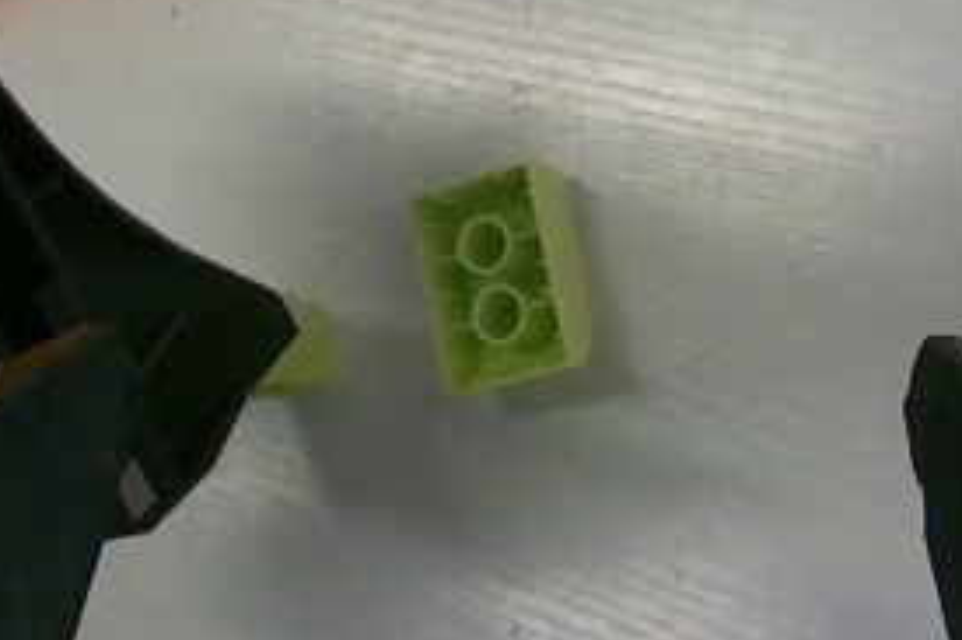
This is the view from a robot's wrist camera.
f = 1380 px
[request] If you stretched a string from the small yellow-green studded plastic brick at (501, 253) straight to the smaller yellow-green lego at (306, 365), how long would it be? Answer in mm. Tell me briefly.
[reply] Best guess: 66 millimetres.
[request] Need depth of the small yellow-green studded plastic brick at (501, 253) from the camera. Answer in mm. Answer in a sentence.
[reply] It's roughly 314 millimetres from the lens.
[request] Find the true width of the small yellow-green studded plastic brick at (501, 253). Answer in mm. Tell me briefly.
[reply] 36 millimetres, roughly.
